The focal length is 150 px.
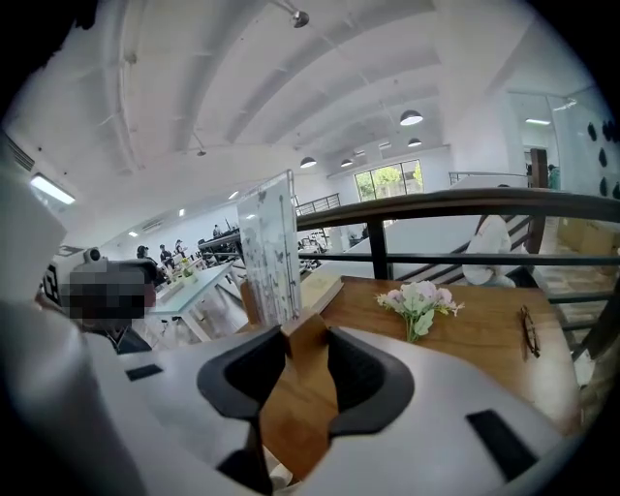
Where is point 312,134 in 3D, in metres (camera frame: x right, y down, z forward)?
(0.089, -4.103, 4.243)

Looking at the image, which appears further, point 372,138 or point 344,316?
point 372,138

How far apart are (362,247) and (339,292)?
182.2cm

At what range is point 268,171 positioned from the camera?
180.31 inches

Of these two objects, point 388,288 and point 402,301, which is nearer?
point 402,301

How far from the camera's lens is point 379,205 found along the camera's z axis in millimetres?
473

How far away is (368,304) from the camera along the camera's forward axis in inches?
17.46

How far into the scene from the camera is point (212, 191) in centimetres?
359.5

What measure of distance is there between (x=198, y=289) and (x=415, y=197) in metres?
1.502

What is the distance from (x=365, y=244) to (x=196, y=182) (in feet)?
14.802

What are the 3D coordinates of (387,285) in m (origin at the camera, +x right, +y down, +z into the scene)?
(0.283, 0.116, 0.492)

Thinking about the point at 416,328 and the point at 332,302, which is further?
the point at 332,302

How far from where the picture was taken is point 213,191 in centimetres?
361.1

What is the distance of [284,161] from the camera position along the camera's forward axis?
4.837 m

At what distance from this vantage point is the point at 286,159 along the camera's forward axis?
4862 mm

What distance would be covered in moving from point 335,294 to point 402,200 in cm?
40.9

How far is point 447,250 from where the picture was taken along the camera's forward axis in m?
1.386
